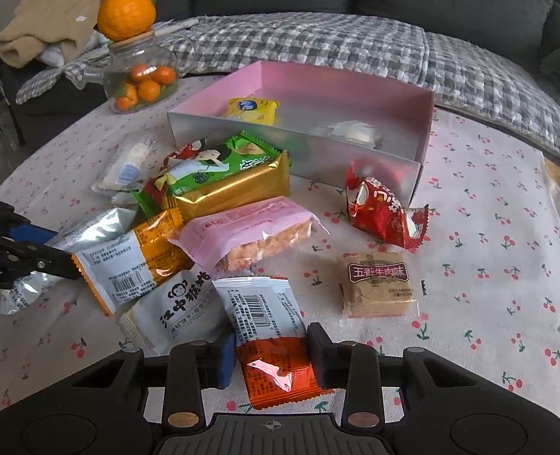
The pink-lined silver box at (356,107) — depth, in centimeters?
approx. 37.1 centimeters
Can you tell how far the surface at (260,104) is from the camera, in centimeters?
approx. 33.5 centimeters
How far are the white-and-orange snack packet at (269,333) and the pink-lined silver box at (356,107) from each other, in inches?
approx. 13.2 inches
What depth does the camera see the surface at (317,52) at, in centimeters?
approx. 40.9 centimeters
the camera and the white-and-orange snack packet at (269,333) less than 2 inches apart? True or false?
false
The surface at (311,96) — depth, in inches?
approx. 15.7 inches
